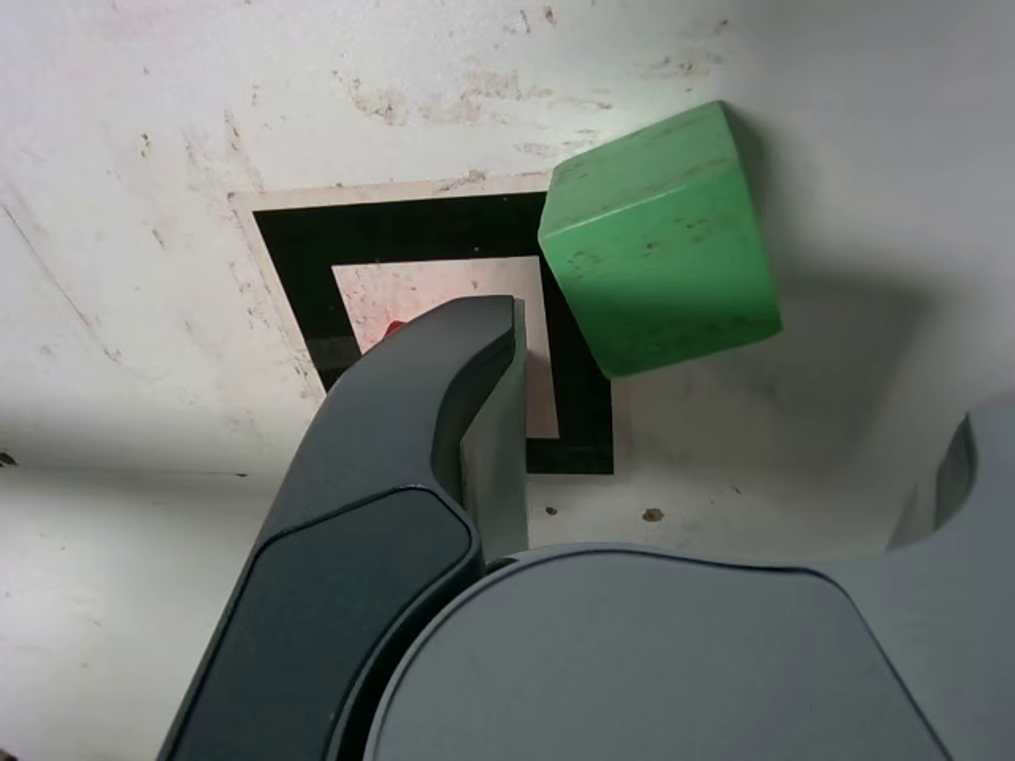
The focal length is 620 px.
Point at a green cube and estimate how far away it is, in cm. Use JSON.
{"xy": [651, 238], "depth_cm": 12.0}
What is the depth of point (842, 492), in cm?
21.0
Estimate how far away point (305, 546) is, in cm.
7.1
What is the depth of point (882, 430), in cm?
19.0
